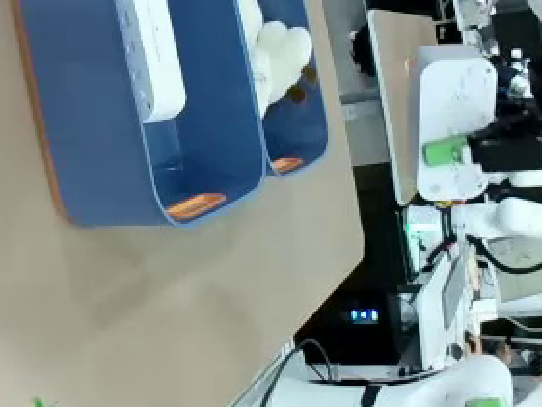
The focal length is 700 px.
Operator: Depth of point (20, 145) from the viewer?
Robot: I'd estimate 19.0 inches.
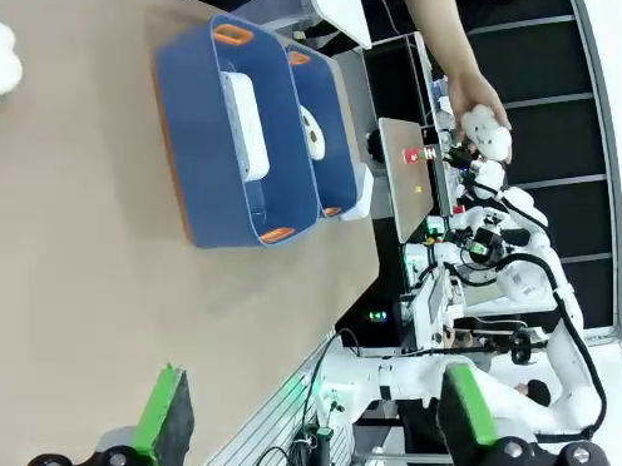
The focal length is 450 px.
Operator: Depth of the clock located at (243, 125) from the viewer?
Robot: I'd estimate 20.1 inches.
